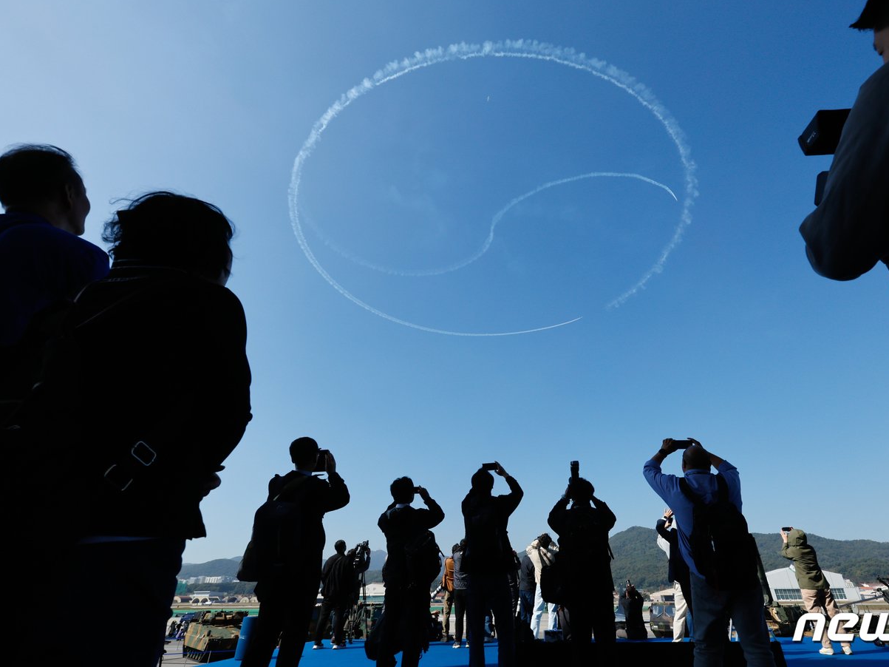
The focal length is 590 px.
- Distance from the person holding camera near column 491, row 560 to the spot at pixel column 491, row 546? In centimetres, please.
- 10.3 centimetres
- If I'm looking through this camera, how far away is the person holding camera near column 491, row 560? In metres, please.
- 4.604 metres
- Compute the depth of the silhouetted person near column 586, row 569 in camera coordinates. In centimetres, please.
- 461.9 centimetres
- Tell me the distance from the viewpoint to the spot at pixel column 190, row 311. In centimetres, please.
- 172.4 centimetres
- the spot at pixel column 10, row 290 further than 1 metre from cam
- yes
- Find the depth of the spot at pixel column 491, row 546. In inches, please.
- 183.0 inches
